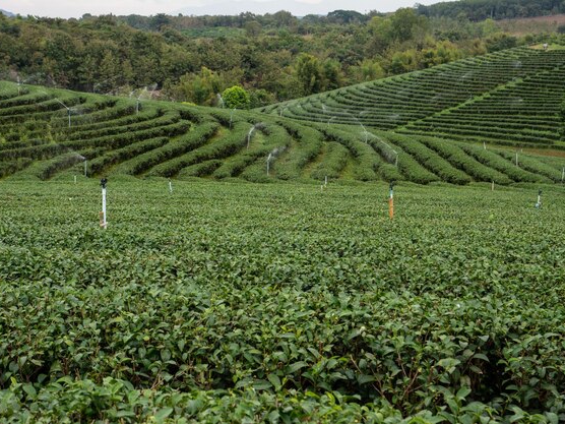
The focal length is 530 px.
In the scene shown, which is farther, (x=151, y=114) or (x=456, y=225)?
(x=151, y=114)

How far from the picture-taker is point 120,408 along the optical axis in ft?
11.9

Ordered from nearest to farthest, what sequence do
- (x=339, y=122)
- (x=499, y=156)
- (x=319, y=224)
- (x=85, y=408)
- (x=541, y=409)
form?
(x=85, y=408) → (x=541, y=409) → (x=319, y=224) → (x=499, y=156) → (x=339, y=122)

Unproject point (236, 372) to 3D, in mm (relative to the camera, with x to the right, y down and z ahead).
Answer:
(-389, 1350, 4477)

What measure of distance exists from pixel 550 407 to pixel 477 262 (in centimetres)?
432

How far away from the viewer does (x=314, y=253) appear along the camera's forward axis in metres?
9.36

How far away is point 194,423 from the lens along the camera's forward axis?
3448mm

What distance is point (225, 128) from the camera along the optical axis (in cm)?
4728

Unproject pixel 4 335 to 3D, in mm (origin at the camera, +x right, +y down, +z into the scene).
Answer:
(-2613, 1156, 4962)

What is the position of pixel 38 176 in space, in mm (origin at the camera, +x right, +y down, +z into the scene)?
(-15463, -2251, 33432)

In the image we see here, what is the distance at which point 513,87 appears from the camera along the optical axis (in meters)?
75.2

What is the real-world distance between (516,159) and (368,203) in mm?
25453

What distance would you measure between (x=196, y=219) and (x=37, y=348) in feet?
32.0

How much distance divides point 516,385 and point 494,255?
218 inches

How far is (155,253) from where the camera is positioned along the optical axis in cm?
905

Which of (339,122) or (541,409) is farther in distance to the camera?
(339,122)

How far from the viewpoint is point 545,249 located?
11.1 m

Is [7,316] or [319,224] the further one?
[319,224]

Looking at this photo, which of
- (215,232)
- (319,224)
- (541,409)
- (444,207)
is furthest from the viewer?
(444,207)

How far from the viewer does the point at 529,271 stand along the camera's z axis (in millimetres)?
8111

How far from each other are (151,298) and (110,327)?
0.69m

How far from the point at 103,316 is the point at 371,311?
2.74m

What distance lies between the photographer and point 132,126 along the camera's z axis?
4229 cm
